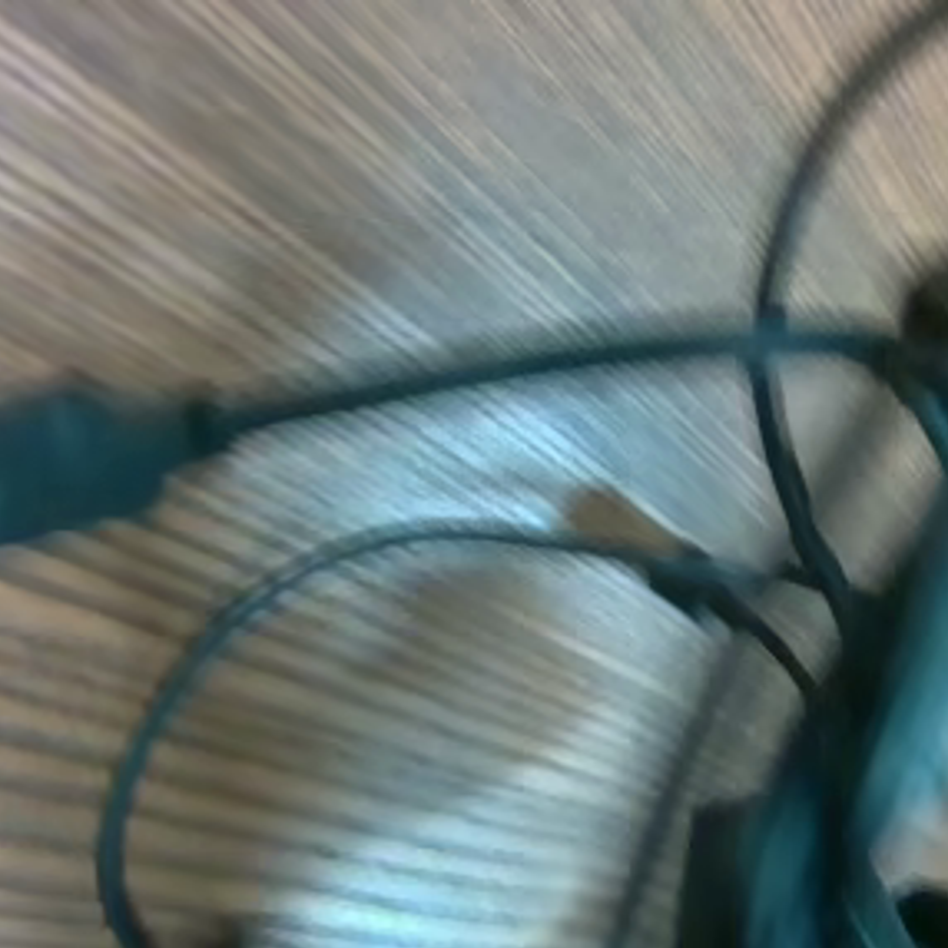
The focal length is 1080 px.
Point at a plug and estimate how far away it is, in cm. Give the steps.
Location: (21, 465)
Endpoints: (12, 397), (44, 536)
Apparent size = √((44 - 12)² + (536 - 397)²) = 143 px
Actual size ≈ 2.1 cm
Distance = focal length · actual size / apparent size = 1080 · 2.1 / 143 = 15.9 cm
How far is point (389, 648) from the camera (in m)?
0.21
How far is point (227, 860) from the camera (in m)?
0.21
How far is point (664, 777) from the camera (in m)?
0.29
